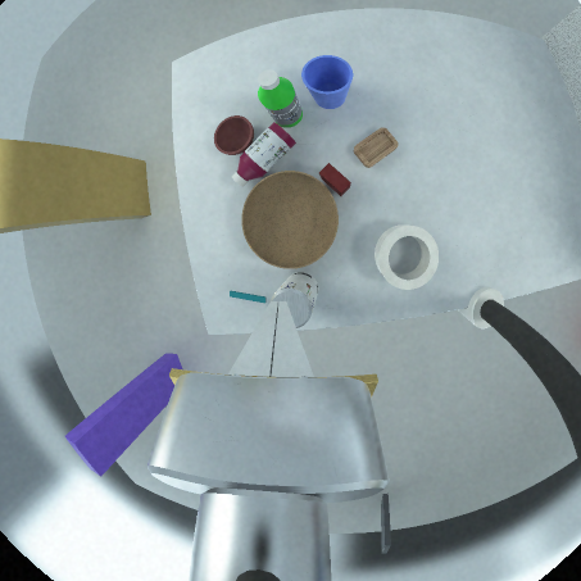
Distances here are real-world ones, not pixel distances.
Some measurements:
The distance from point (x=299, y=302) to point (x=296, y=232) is 0.153 m.
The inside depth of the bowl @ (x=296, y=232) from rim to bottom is 0.043 m.
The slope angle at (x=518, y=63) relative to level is 0°.
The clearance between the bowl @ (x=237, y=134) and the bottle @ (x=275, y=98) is 0.040 m.
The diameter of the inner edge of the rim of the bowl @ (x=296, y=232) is 0.165 m.
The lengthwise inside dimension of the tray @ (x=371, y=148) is 0.062 m.
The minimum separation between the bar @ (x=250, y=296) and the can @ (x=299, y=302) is 0.044 m.
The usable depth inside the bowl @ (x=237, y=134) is 0.033 m.
